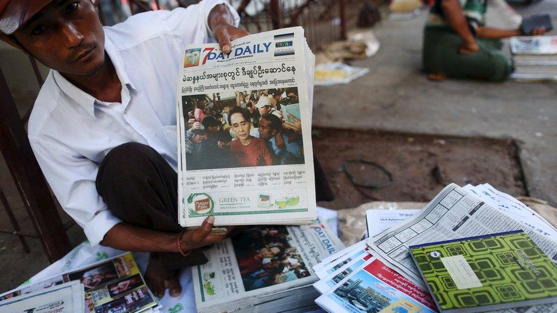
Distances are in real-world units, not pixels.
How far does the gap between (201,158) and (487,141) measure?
1888 millimetres

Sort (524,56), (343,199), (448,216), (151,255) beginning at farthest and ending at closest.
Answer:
1. (524,56)
2. (343,199)
3. (151,255)
4. (448,216)

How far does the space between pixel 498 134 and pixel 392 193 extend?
886 mm

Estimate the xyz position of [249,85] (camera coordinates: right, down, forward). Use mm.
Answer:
(-83, -205, 1089)

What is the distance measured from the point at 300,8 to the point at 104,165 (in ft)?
10.6

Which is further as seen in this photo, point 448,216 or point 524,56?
point 524,56

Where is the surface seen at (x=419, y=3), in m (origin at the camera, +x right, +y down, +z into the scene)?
(2.22, -2.42, 5.98)

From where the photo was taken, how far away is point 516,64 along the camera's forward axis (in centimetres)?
303

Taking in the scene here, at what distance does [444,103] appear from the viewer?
9.24ft

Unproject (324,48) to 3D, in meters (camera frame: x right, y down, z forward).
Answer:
(0.54, -1.26, 4.40)

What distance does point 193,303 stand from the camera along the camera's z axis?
1.34 meters

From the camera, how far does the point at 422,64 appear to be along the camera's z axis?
365 centimetres

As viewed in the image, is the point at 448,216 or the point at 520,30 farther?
the point at 520,30

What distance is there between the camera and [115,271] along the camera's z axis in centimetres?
140

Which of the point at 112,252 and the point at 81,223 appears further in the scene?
the point at 112,252

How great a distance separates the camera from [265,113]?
3.58 ft

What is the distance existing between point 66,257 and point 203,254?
2.06 feet

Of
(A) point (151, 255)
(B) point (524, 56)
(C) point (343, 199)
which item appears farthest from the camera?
(B) point (524, 56)

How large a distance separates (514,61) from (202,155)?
2.97 m

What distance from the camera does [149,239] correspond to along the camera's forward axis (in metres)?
1.23

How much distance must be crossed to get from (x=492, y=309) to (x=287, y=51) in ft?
2.65

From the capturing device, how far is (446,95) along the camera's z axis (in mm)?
2969

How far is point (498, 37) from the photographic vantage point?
3062 mm
